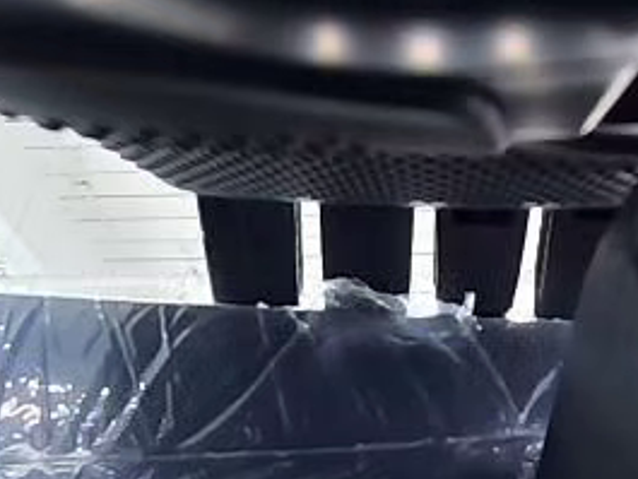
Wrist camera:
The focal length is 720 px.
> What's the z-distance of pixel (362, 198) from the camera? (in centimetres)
9
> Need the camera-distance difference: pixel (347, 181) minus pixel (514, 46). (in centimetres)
3
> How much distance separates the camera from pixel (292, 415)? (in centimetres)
8
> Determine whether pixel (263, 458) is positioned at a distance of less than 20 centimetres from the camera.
yes
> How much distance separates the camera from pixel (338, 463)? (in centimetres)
8
